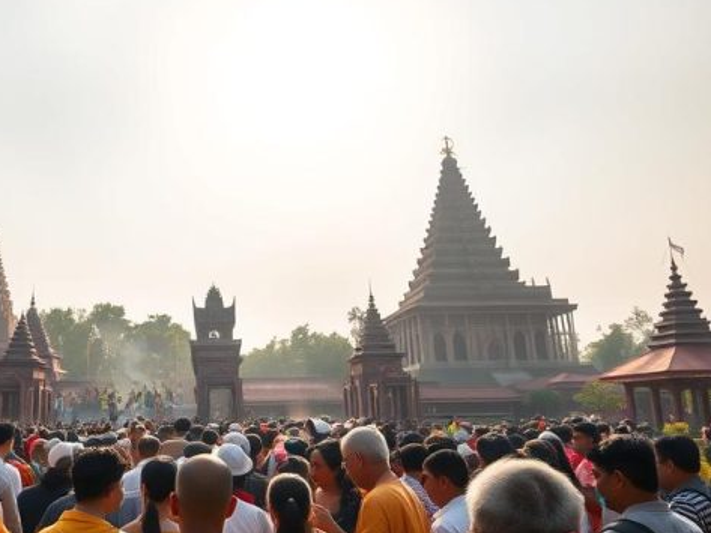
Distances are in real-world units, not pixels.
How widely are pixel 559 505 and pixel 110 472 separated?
2.40m

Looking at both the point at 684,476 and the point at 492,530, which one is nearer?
the point at 492,530

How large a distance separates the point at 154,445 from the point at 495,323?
50614 mm

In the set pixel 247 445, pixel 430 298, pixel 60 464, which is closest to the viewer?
pixel 60 464

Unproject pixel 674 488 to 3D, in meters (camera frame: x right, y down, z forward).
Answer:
(2.07, 1.52, 5.14)

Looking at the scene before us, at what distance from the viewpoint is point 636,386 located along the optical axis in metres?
36.7

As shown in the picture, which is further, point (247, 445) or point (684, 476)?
point (247, 445)

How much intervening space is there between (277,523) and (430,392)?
134 feet

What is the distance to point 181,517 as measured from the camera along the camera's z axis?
9.09 feet

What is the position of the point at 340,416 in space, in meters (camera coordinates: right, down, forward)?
(-1.16, 9.19, 42.11)

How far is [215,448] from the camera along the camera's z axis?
7.44m

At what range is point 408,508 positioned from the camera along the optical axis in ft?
13.6

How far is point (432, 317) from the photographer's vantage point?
179 feet

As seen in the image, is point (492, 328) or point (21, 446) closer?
point (21, 446)

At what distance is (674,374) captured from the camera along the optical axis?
29401 mm

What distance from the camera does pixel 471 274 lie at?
5749cm

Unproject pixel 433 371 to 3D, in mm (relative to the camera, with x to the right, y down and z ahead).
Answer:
(5176, 7712, 51685)

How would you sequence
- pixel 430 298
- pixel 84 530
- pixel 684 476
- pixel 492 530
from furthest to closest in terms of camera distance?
pixel 430 298 → pixel 684 476 → pixel 84 530 → pixel 492 530

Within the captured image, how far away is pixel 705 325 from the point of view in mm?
34587

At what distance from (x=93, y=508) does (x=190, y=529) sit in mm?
1078

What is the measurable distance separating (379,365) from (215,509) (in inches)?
1304

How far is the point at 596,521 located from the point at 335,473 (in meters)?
2.20

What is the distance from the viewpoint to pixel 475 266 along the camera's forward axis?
5853 cm
